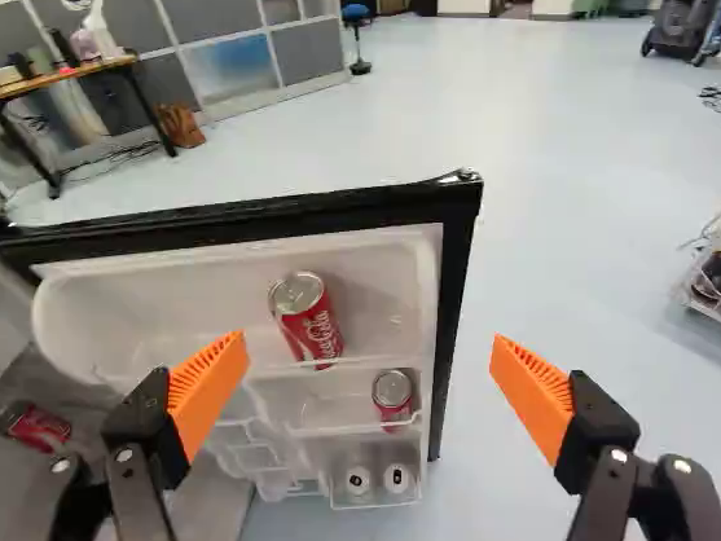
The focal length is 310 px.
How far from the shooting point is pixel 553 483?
726mm

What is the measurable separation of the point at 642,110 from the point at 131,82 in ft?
12.89

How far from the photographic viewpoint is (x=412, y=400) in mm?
445

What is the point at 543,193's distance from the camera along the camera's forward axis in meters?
1.64

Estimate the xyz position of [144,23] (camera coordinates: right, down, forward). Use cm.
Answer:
(-181.6, -207.3, 260.4)

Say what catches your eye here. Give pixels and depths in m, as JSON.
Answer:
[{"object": "smaller red can", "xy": [392, 395], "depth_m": 0.426}]

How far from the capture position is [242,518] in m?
0.76

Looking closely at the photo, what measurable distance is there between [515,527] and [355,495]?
0.39 meters

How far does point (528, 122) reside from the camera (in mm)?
2324

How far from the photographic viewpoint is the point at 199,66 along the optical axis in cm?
298.7

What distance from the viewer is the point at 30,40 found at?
2.13 metres

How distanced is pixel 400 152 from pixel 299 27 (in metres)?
2.29

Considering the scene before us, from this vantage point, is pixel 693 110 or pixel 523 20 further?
pixel 523 20

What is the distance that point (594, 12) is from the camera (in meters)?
4.95

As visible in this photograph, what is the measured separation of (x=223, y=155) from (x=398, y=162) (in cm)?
148.9

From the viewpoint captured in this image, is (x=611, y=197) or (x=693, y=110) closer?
(x=611, y=197)

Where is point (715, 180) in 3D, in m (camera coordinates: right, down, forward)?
(1.898, -0.482, 1.524)

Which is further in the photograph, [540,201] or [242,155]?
[242,155]
